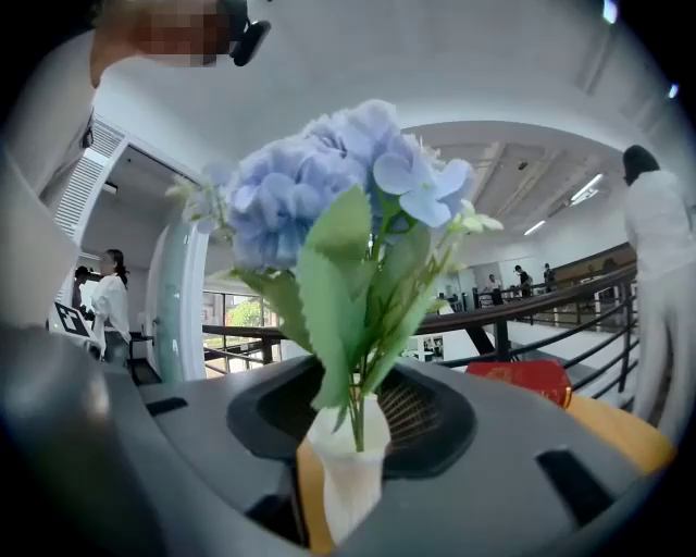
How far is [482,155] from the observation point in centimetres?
197.4

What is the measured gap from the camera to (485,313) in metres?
0.550

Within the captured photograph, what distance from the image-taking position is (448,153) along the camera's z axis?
220.6cm

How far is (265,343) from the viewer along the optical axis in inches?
36.55

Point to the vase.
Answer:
(355,436)
